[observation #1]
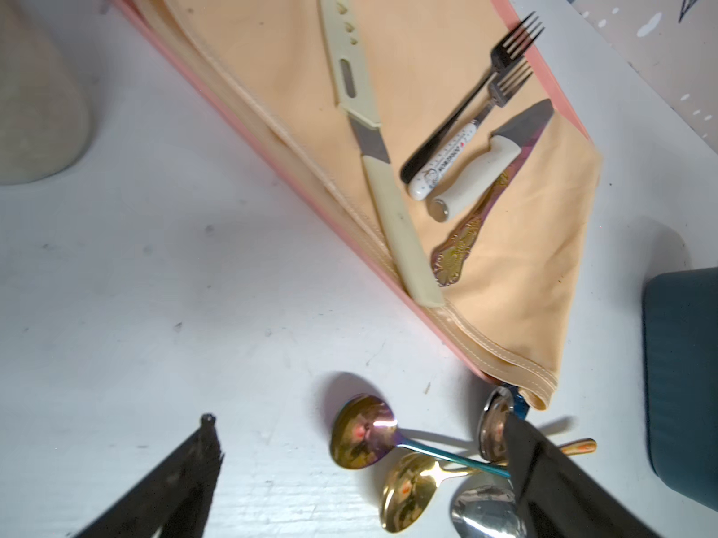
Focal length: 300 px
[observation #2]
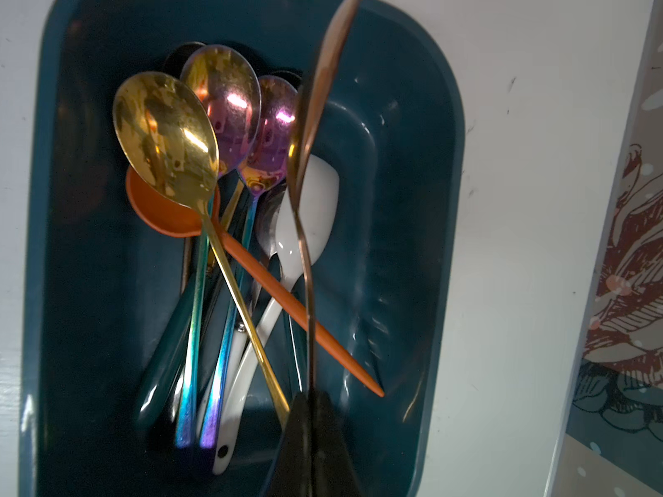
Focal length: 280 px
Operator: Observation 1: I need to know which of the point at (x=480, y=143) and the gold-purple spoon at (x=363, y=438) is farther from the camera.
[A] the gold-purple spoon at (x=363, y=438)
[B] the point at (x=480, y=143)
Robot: B
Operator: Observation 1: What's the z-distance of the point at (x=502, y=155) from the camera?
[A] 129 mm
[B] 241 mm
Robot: B
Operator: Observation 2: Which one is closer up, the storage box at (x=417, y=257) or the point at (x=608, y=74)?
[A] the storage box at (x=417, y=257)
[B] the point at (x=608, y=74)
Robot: A
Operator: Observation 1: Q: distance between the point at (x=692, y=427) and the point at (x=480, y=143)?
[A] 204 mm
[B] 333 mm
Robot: B
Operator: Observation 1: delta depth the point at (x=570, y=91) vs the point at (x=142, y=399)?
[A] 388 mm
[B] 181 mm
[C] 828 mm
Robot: B
